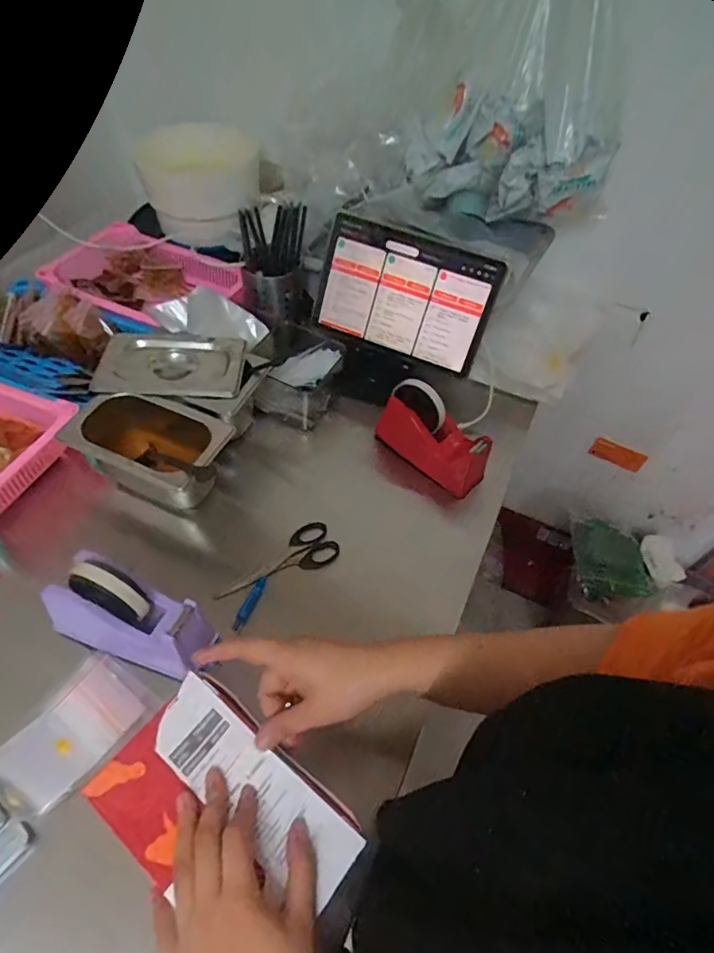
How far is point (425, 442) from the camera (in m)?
0.665
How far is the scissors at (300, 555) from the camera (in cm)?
61.8
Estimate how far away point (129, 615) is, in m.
0.475
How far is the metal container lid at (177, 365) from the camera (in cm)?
66.0
